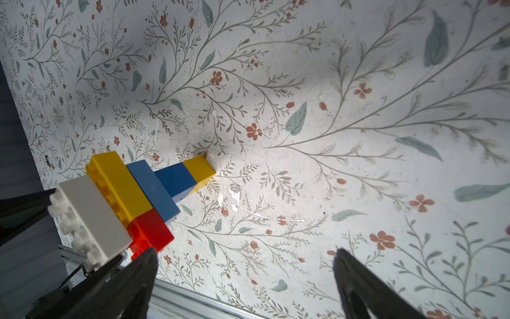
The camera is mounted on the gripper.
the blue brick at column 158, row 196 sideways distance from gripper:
left 8.6 cm
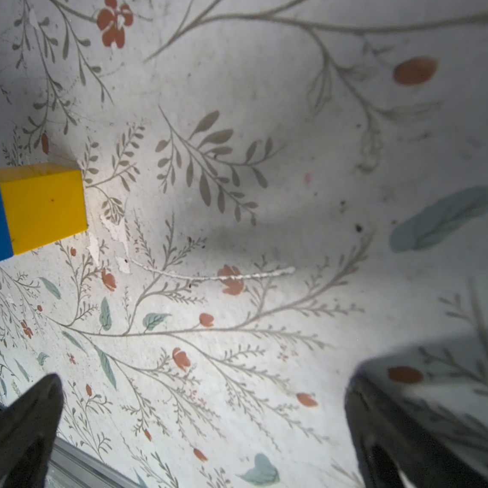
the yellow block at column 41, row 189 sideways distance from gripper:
left 7.9 cm
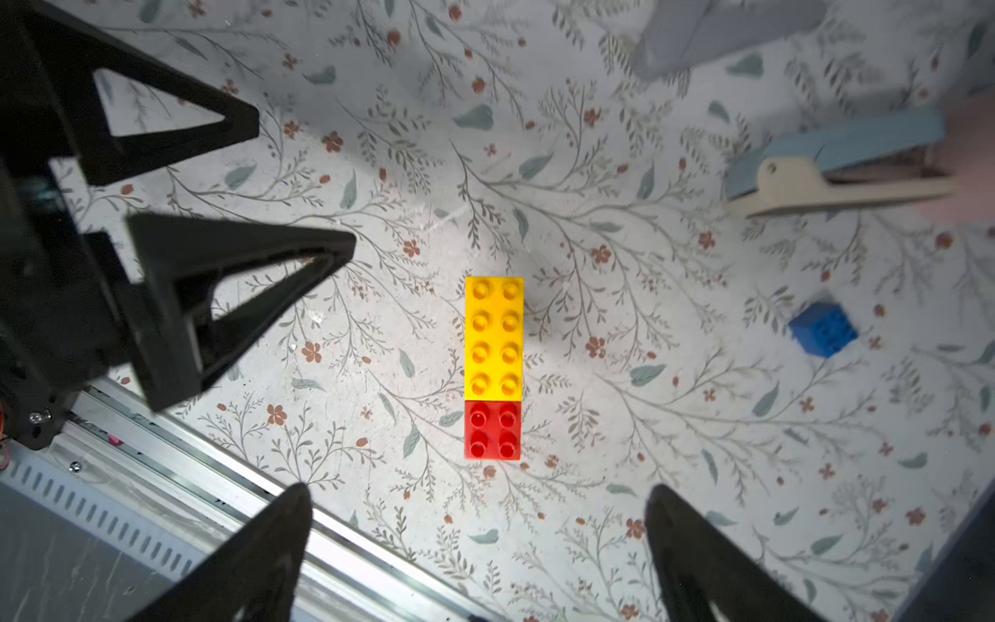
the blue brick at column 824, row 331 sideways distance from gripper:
right 27.9 cm
